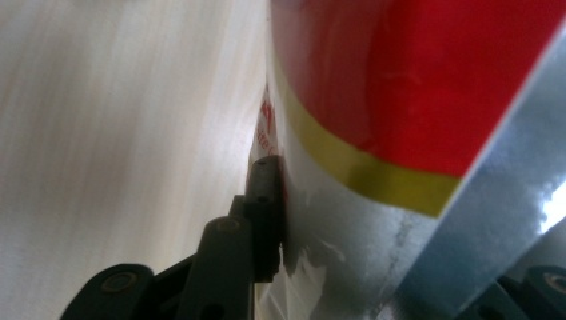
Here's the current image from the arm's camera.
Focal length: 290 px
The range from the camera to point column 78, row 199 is 159 millimetres.
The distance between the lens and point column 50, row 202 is 147 millimetres.
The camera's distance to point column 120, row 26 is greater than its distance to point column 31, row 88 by 29 millimetres.
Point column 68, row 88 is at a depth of 144 millimetres.
